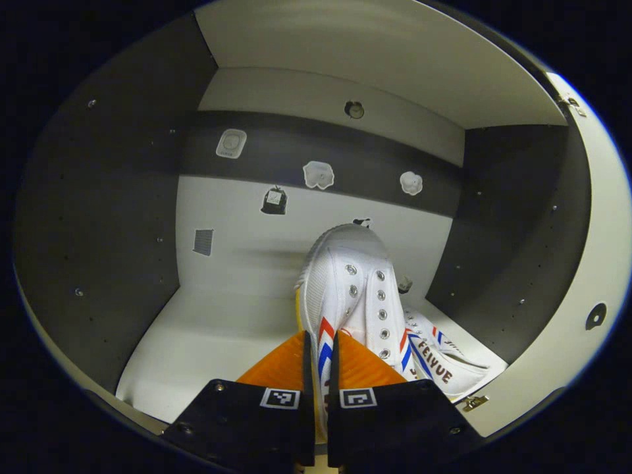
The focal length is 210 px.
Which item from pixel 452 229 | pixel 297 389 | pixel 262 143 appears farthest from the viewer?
pixel 452 229

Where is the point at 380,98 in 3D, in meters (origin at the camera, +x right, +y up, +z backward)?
(0.103, 0.260, -0.264)

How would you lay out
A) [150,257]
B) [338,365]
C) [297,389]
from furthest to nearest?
1. [150,257]
2. [338,365]
3. [297,389]

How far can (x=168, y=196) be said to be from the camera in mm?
226

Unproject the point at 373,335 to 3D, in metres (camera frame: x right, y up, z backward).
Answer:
(0.042, -0.082, -0.135)

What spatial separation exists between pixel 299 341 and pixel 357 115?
1.093 ft

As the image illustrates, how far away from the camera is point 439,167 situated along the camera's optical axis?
319mm

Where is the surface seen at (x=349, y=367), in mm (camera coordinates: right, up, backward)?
(17, -74, -86)

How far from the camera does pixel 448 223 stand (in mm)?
362

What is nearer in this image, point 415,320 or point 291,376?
point 291,376

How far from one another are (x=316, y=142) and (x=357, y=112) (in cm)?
8.9

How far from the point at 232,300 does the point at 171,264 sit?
118 millimetres

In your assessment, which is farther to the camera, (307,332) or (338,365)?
(307,332)

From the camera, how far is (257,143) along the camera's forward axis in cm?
25.9

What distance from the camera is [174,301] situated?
10.14 inches

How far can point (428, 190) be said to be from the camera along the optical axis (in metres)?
0.329

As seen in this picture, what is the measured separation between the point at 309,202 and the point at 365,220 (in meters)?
0.095

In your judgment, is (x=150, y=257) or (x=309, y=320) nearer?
(x=309, y=320)

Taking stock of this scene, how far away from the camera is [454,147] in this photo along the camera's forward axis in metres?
0.313

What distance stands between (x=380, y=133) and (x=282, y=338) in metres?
0.378

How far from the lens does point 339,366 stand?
0.087 m

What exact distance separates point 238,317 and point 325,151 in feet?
1.010

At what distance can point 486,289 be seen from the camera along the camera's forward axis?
0.266 meters
